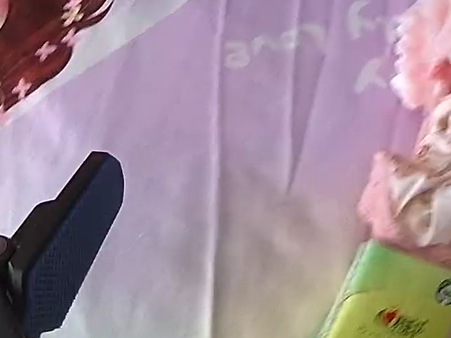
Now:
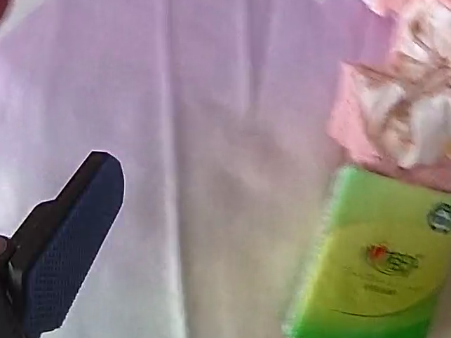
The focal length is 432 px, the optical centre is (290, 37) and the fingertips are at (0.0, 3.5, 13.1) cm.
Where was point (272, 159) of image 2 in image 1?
[305, 230]
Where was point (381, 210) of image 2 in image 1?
[396, 281]
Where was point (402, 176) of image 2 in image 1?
[418, 253]
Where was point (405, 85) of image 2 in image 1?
[428, 175]
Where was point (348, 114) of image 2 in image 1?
[376, 196]
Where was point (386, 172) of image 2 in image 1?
[404, 249]
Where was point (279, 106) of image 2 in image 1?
[315, 183]
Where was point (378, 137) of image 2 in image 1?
[400, 218]
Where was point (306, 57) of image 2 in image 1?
[343, 141]
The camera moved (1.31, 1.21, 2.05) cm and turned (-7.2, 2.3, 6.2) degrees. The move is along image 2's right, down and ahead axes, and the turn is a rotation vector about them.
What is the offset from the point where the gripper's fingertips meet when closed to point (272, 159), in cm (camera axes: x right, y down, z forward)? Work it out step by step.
In image 1: (305, 230)
Lens distortion: too large to triangulate
Estimated depth ≈ 15.7 cm
Right of the camera ≈ -0.7 cm
Down from the camera ≈ 4.6 cm
Offset = (right, down, depth) − fingertips = (-0.7, 4.6, 15.7) − (0.0, 3.5, 13.1) = (-0.7, 1.1, 2.6) cm
Would closing now pinch that exact spot? no
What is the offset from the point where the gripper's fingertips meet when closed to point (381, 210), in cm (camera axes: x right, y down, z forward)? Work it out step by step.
In image 1: (396, 281)
Lens distortion: too large to triangulate
Estimated depth ≈ 12.8 cm
Right of the camera ≈ 2.9 cm
Down from the camera ≈ 5.5 cm
Offset = (right, down, depth) − fingertips = (2.9, 5.5, 12.8) − (0.0, 3.5, 13.1) = (2.9, 2.0, -0.3) cm
Would closing now pinch that exact spot? no
